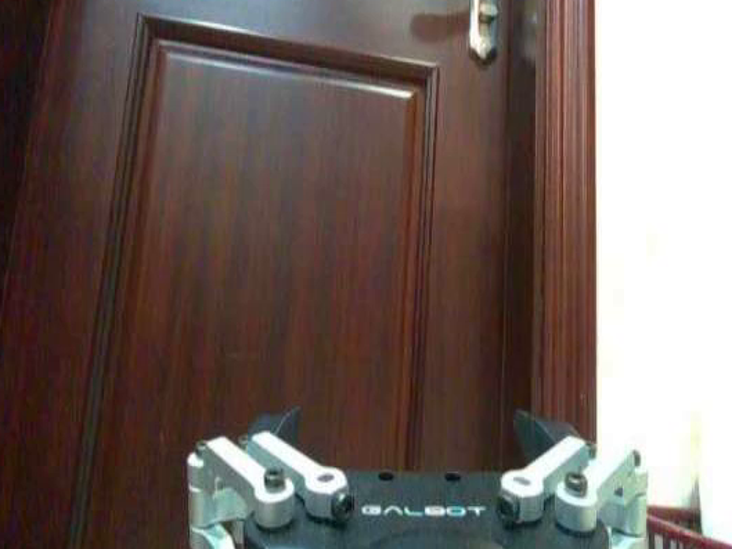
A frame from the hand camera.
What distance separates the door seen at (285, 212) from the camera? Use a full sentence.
The door seen at (285, 212) lies at roughly 25.5 inches from the camera.
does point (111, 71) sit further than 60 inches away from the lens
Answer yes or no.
no
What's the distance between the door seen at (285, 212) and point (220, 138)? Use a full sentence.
Taking depth into account, the door seen at (285, 212) and point (220, 138) are 4.8 inches apart.
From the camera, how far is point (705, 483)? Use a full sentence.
Along the camera's viewing axis, point (705, 483) is 21.3 inches out.
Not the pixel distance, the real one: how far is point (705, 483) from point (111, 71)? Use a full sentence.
Going straight from point (705, 483) to point (111, 71) covers 35.1 inches.
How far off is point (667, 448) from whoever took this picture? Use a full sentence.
The distance between the lens and point (667, 448) is 21.4 inches.
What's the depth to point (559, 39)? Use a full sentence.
Measured from the camera, point (559, 39) is 23.5 inches away.
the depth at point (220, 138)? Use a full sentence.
The picture puts point (220, 138) at a depth of 25.7 inches.
